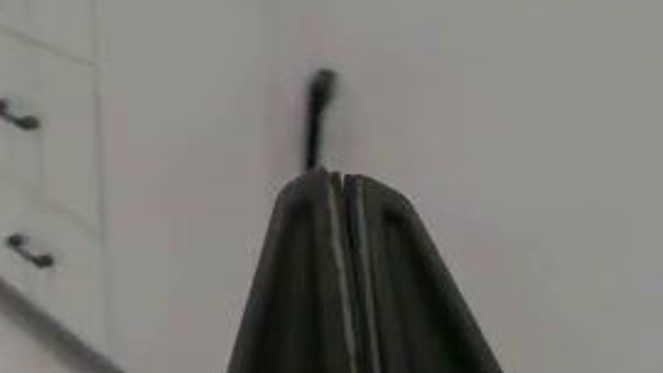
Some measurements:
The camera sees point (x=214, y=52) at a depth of 79.4 cm.
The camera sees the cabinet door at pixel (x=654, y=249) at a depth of 55.4 cm.
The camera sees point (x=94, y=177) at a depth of 100.4 cm.
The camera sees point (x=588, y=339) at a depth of 60.4 cm.
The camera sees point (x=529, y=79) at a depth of 58.6 cm.
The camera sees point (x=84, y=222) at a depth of 105.6 cm.
